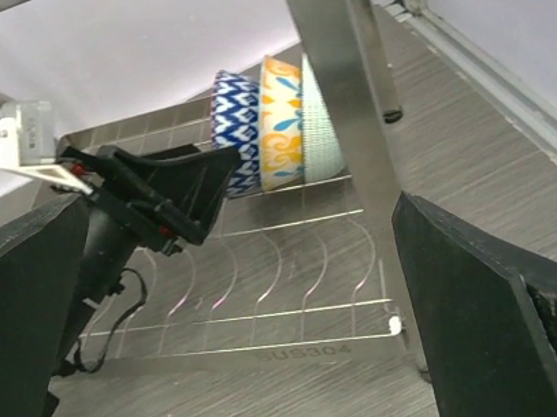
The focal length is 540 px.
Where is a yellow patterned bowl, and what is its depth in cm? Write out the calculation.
Position in the image: (282, 164)
Edge pixels: (281, 62), (281, 185)
Size in pixels = 185 - 62 = 123 px
Actual size ≈ 10.2 cm
Depth = focal length × actual size / size in pixels = 540 × 10.2 / 123 = 44.8 cm
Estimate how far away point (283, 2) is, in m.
0.70
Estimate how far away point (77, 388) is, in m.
0.47
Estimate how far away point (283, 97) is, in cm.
42.6
